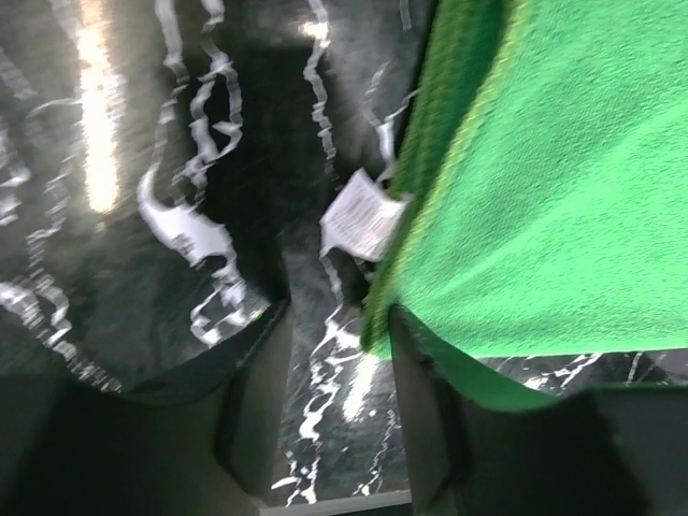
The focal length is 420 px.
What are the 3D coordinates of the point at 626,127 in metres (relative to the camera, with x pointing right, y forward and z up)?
(0.090, 0.133, 0.043)

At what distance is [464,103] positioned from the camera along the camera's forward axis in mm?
118

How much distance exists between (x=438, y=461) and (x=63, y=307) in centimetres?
12.1

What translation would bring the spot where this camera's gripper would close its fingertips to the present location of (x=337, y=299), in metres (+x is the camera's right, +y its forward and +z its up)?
(-0.001, 0.009, 0.005)

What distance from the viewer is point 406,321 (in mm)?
126

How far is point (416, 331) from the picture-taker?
0.12 meters

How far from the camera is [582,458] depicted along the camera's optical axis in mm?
38

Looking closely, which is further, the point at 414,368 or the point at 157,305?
the point at 157,305

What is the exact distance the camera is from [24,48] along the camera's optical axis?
0.304ft

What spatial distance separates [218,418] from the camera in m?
0.07

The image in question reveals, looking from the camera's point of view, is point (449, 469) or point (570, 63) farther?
point (570, 63)

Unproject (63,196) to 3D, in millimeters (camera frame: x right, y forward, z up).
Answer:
(-76, 112, 18)

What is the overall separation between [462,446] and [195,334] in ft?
0.37

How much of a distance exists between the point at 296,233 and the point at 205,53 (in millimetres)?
58

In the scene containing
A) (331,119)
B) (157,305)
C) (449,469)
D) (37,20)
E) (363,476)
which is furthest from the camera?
(363,476)

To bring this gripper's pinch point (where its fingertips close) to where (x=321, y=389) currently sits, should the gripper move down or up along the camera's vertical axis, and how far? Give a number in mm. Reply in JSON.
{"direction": "down", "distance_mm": 37}

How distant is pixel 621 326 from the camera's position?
187 mm

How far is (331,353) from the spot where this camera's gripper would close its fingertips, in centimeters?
3.1

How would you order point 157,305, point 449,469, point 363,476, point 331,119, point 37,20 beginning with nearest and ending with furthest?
point 449,469
point 37,20
point 331,119
point 157,305
point 363,476

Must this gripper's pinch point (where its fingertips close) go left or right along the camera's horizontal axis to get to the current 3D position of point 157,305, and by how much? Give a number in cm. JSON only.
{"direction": "left", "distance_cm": 6.1}

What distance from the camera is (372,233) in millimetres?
144

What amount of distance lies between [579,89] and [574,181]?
2.9 cm

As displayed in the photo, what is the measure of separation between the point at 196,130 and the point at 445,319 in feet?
0.36

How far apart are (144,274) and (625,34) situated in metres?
0.16

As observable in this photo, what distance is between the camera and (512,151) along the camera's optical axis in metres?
0.13

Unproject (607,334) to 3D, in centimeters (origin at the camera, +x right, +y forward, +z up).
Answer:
(11.9, 18.8, -3.3)
